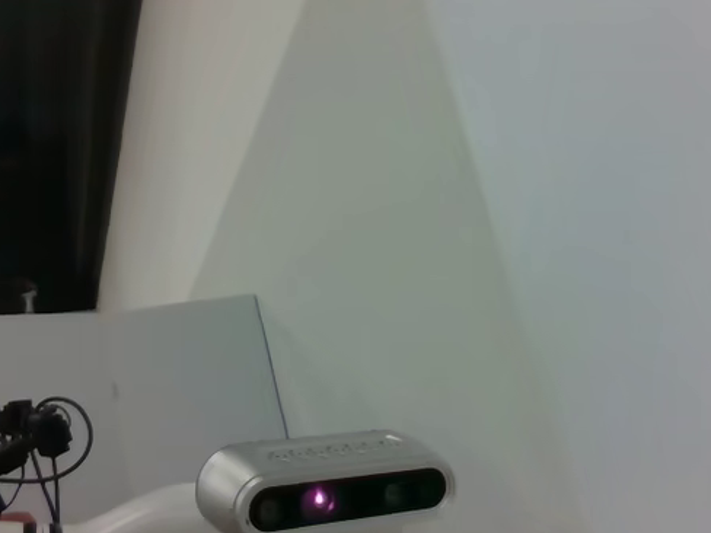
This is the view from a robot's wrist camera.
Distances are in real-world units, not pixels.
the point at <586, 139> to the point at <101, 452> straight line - 962 mm
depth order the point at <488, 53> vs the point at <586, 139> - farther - the point at <488, 53>
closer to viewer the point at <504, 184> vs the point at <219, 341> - the point at <504, 184>
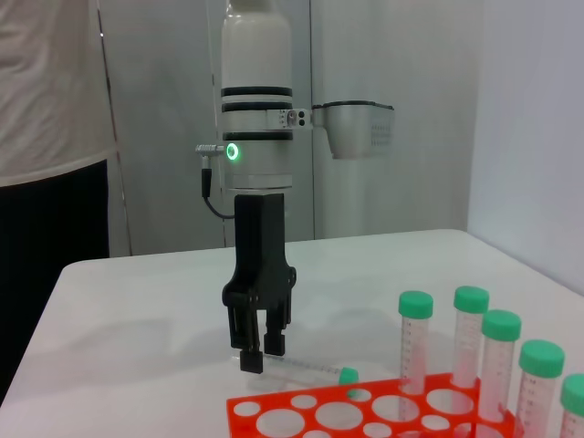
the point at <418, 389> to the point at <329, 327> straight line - 218 mm
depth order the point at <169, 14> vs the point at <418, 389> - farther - the point at <169, 14>
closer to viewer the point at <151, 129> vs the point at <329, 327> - the point at <329, 327>
